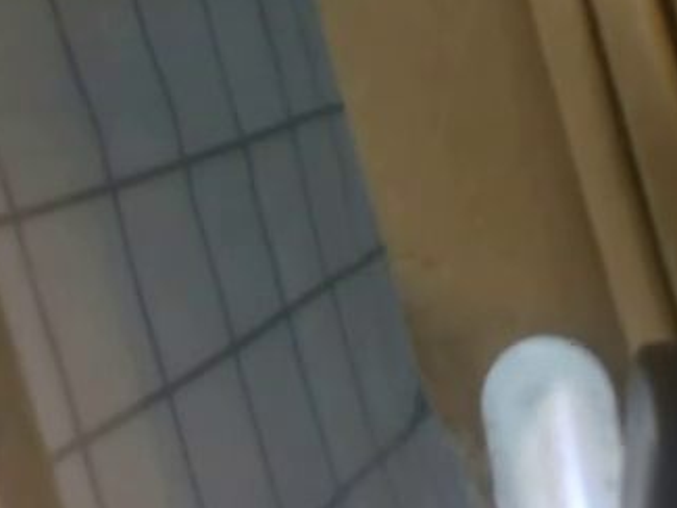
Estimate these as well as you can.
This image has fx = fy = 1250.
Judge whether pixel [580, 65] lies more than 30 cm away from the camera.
no
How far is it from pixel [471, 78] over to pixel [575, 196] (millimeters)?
19 mm
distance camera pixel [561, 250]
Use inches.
5.8 in
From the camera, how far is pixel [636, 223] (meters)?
0.142 m
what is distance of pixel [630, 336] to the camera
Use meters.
0.145 m
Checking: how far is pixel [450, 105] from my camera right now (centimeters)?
15.3 cm
